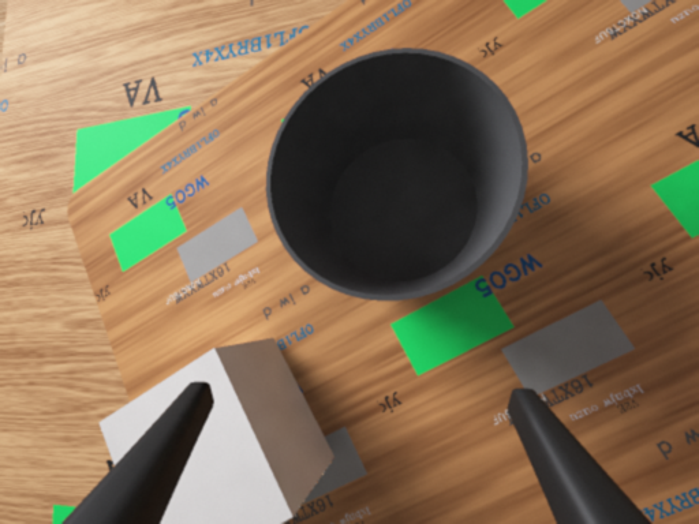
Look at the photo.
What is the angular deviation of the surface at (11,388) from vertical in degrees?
90 deg
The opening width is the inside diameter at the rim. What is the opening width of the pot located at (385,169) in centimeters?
10.7 cm
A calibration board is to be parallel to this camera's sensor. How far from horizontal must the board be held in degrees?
16 deg
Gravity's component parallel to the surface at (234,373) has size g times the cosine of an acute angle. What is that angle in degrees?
1 deg
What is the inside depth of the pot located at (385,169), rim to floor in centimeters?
6.1 cm
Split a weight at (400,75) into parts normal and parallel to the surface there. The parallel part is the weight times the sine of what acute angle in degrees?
84 deg
